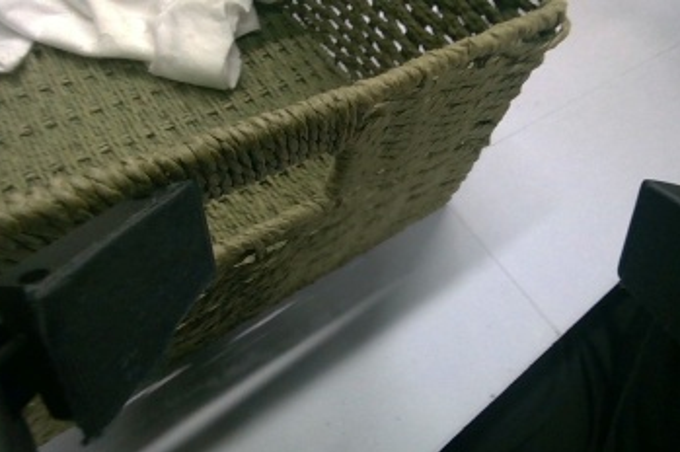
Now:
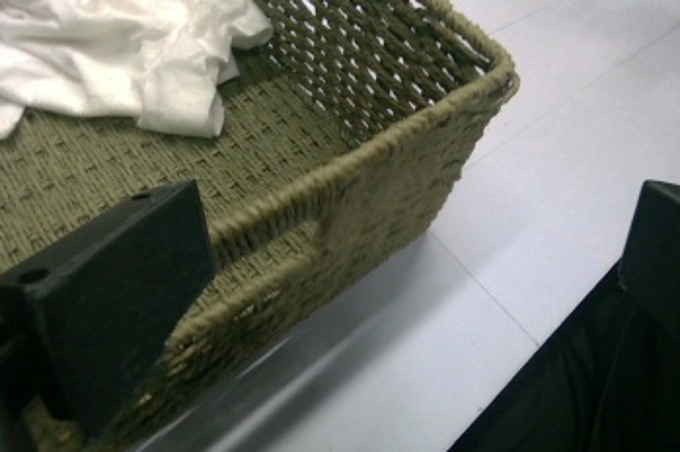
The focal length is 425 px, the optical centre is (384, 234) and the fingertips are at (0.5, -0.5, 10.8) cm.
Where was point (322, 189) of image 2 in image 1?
[342, 111]
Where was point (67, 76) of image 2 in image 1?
[79, 14]
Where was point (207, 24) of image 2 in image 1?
out of view
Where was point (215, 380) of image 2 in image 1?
[209, 339]
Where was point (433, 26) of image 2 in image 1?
out of view
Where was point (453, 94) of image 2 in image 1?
[496, 28]
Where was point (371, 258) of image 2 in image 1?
[386, 223]
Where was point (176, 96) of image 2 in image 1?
[192, 41]
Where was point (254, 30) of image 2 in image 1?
out of view
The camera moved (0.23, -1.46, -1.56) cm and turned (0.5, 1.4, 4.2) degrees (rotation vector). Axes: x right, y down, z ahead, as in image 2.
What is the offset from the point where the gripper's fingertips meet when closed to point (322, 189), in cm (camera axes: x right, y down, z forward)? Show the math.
Same point in image 1: (342, 111)
Lens distortion: small
With the camera's turn undone = (342, 111) rotated by (-0.5, -1.4, -4.2) degrees = (323, 118)
Shift in y = 118 - 189 = -71 px
Pixels from centre = 118 - 234 = -116 px
Depth = (focal length * move down - pixels from centre * move ahead) / shift = (425 * (-1.46) - (-116) * (-1.56)) / (-71) = (-620.5 - 180.96) / (-71) = -801.46 / (-71) = 11.3 cm
Right of the camera = (x - centre x) * depth / focal length = (322 - 384) * 11.3 / 425 = -1.6 cm
Down from the camera = (y - centre y) * depth / focal length = (189 - 234) * 11.3 / 425 = -1.2 cm
From the fingertips = (right, down, depth) - fingertips = (-1.6, -1.2, 11.3) - (0.5, -0.5, 10.8) = (-2.1, -0.7, 0.5) cm
Between the fingers? maybe
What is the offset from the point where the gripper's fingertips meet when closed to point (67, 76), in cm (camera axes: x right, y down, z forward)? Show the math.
Same point in image 1: (79, 14)
Lens distortion: small
With the camera's turn undone = (79, 14) rotated by (-0.5, -1.4, -4.2) degrees = (49, 38)
Shift in y = 38 - 76 = -38 px
Pixels from centre = 38 - 234 = -196 px
Depth = (focal length * move down - pixels from centre * move ahead) / shift = (425 * (-1.46) - (-196) * (-1.56)) / (-38) = (-620.5 - 305.76) / (-38) = -926.26 / (-38) = 24.4 cm
Right of the camera: about -18.4 cm
Down from the camera: about -9.2 cm
From the fingertips = (right, down, depth) - fingertips = (-18.4, -9.2, 24.4) - (0.5, -0.5, 10.8) = (-18.9, -8.7, 13.6) cm
Between the fingers? no
